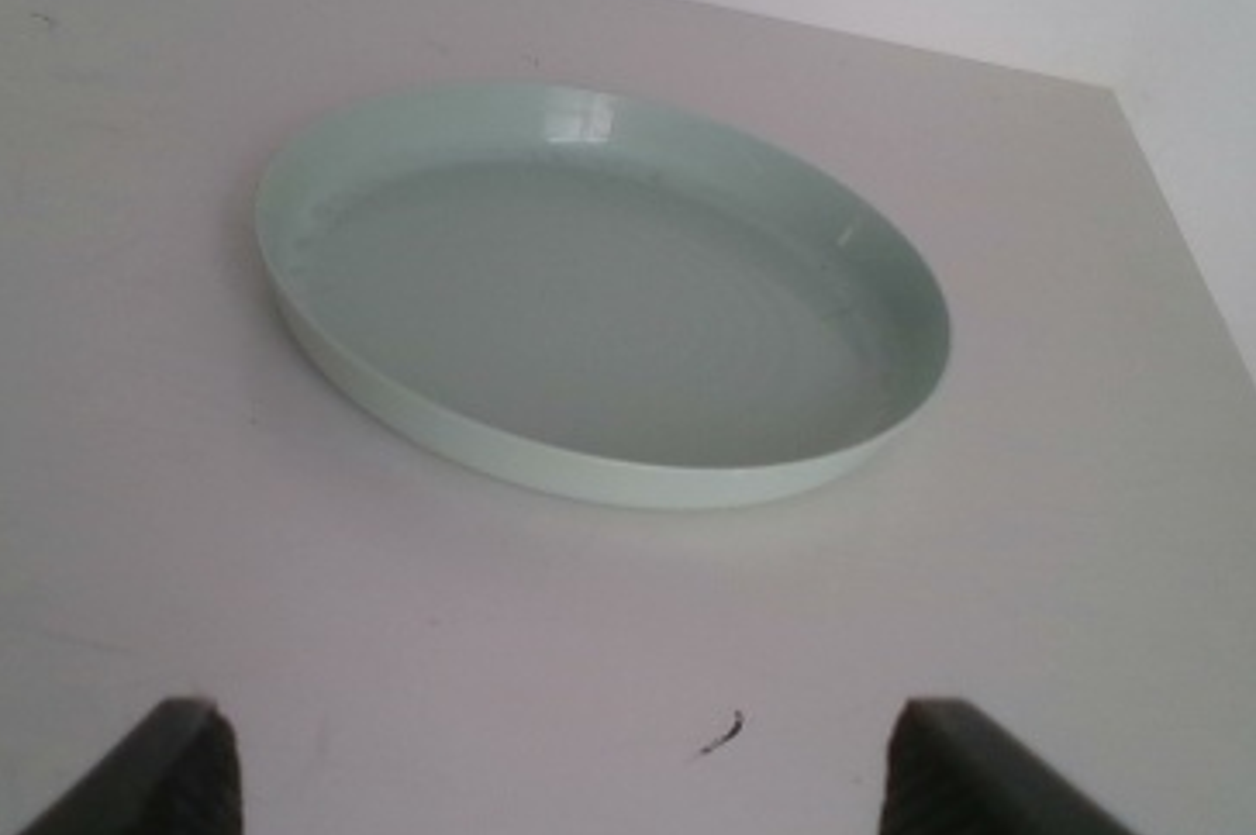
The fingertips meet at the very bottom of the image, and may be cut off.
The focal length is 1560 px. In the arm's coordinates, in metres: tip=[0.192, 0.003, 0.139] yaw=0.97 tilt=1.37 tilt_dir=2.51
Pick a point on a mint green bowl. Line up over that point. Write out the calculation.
Mint green bowl: pixel (598, 288)
Going straight down, the gripper lands: below the image
Error right in the image ≈ 0.039 m
Error up in the image ≈ 0.297 m
Image right, in the arm's axes = (cos(yaw), sin(yaw)) = (cos(0.97), sin(0.97)) = (0.565, 0.825)
Image up, in the arm's axes = (-sin(yaw), cos(yaw)) = (-0.825, 0.565)
Move = error right · image right + error up · image up = 0.039 · (0.565, 0.825) + 0.297 · (-0.825, 0.565) = (-0.223, 0.200) m
New position = tip + move = (0.192, 0.003) + (-0.223, 0.200) = (-0.031, 0.203) m
Length of the move = √((-0.223)² + 0.200²) = 0.300 m
Lined up before the move (within 0.02 m)? 0.300 ≥ 0.02, so no
